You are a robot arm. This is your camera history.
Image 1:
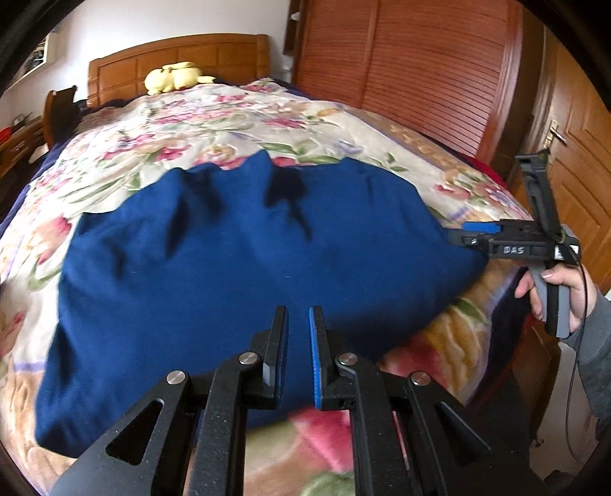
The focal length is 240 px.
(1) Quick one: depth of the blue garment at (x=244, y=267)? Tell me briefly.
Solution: Close to 21.0 centimetres.
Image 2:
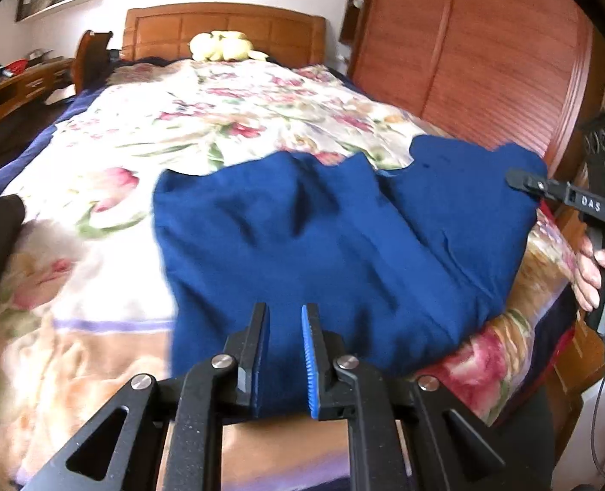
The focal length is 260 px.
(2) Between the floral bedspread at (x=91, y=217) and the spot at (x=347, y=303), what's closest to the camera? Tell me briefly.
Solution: The spot at (x=347, y=303), it seems.
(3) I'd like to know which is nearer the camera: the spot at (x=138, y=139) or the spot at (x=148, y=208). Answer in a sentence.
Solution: It looks like the spot at (x=148, y=208) is nearer.
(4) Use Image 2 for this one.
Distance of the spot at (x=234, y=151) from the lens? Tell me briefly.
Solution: Close to 43.6 centimetres.
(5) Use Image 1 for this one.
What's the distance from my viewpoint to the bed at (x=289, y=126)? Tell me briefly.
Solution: Looks like 62.5 centimetres.
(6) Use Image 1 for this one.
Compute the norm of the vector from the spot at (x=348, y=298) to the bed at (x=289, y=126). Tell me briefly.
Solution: About 60.9 centimetres, straight-line.
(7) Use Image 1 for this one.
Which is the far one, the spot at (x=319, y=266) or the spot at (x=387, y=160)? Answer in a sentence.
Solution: It's the spot at (x=387, y=160).
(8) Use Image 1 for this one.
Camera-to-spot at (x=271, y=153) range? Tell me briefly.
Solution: 46.5 centimetres, roughly.
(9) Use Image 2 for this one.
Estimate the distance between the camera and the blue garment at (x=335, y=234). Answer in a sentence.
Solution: That's 27.8 centimetres.
